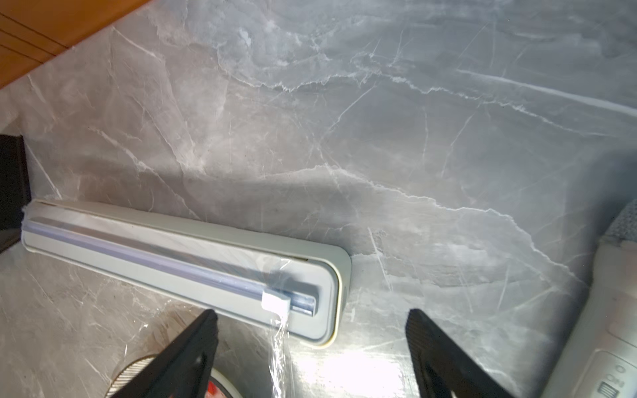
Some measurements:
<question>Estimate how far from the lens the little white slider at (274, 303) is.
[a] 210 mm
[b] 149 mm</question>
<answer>b</answer>
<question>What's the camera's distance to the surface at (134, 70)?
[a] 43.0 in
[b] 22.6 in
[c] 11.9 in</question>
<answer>c</answer>
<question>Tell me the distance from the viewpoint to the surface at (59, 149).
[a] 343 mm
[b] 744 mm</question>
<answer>a</answer>
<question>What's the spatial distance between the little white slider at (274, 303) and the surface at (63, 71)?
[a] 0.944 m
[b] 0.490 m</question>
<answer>b</answer>
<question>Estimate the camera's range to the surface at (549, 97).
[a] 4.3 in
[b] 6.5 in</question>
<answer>b</answer>
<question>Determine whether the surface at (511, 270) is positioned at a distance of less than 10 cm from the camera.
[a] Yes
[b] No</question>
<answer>b</answer>
